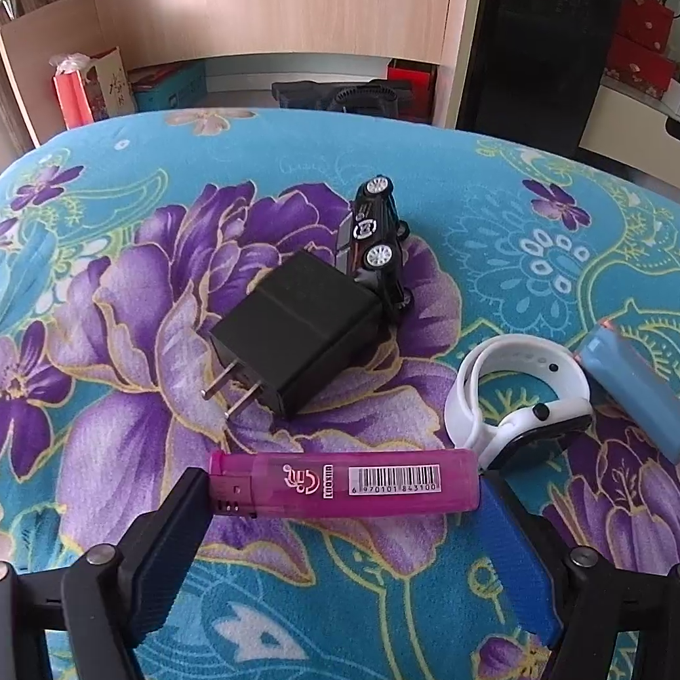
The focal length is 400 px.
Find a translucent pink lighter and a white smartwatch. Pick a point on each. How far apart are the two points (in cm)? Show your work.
Translucent pink lighter: at (345, 484), depth ≈ 11.1 cm
White smartwatch: at (508, 399), depth ≈ 15.0 cm
Offset across the image ≈ 6.9 cm
Depth offset = 15.0 − 11.1 = 3.9 cm
Distance = √(offset across the image² + depth offset²) = √(6.9² + 3.9²) = 7.9 cm
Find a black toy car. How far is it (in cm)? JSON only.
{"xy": [377, 243], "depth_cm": 15.4}
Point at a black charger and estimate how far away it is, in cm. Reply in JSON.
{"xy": [299, 334], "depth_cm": 13.6}
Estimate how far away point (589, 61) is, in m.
0.680
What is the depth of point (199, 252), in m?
0.186
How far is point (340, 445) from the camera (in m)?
0.141
